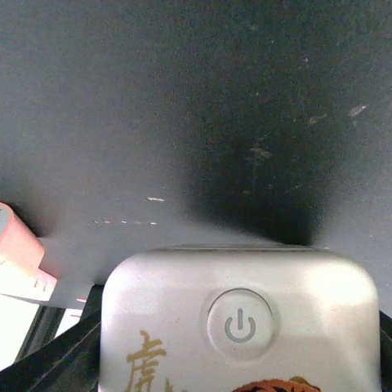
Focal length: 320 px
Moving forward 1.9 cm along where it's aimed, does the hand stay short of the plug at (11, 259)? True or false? true
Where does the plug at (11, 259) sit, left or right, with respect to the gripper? left
